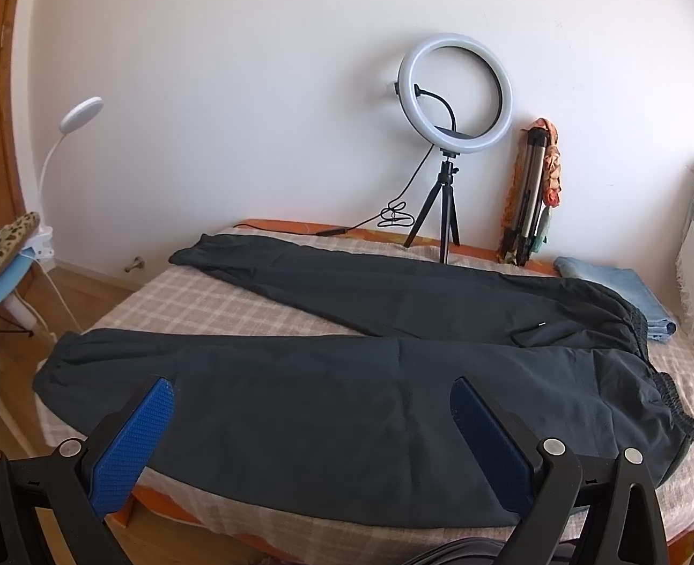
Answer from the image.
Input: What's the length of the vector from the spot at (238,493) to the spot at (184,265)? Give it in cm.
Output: 45.4 centimetres.
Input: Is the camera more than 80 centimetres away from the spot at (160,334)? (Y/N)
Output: N.
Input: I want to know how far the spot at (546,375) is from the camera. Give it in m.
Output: 0.341 metres.
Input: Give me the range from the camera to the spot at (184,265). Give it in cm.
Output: 56.5 centimetres.
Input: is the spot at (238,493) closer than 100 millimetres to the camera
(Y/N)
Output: N.
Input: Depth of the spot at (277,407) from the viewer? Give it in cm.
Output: 30.4 centimetres.
